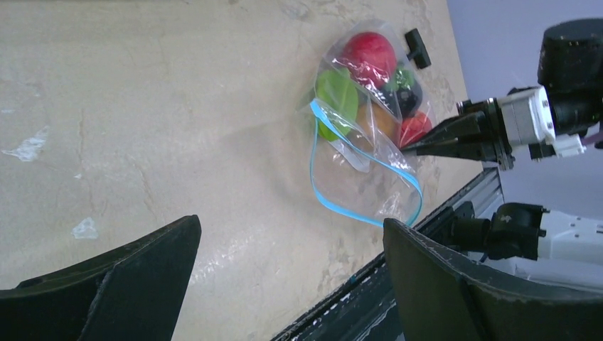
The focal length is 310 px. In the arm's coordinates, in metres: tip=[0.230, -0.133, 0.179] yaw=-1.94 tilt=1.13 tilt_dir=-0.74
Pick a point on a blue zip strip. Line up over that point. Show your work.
Blue zip strip: pixel (335, 207)
Where the gripper would land: (180, 221)
Error right in the picture ≈ 0.184 m
Error up in the picture ≈ 0.019 m
Picture right, in the arm's axes = (cos(yaw), sin(yaw)) = (cos(-1.94), sin(-1.94)) = (-0.361, -0.933)
Picture up, in the arm's axes = (-sin(yaw), cos(yaw)) = (0.933, -0.361)
Move = error right × picture right + error up × picture up = 0.184 × (-0.361, -0.933) + 0.019 × (0.933, -0.361) = (-0.049, -0.179) m
Target = tip + move = (0.230, -0.133) + (-0.049, -0.179) = (0.181, -0.312) m
Length of the move = √((-0.049)² + (-0.179)²) = 0.186 m
Lined up before moving (within 0.02 m)? 0.186 ≥ 0.02, so no
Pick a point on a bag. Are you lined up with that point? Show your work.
Bag: pixel (369, 108)
Where the gripper would land: (180, 221)
Error right in the picture ≈ 0.199 m
Error up in the picture ≈ 0.140 m
Picture right, in the arm's axes = (cos(yaw), sin(yaw)) = (cos(-1.94), sin(-1.94)) = (-0.361, -0.933)
Picture up, in the arm's axes = (-sin(yaw), cos(yaw)) = (0.933, -0.361)
Move = error right × picture right + error up × picture up = 0.199 × (-0.361, -0.933) + 0.140 × (0.933, -0.361) = (0.059, -0.236) m
Target = tip + move = (0.230, -0.133) + (0.059, -0.236) = (0.289, -0.369) m
Length of the move = √(0.059² + (-0.236)²) = 0.243 m
Lined up (within 0.02 m)? 0.243 ≥ 0.02, so no
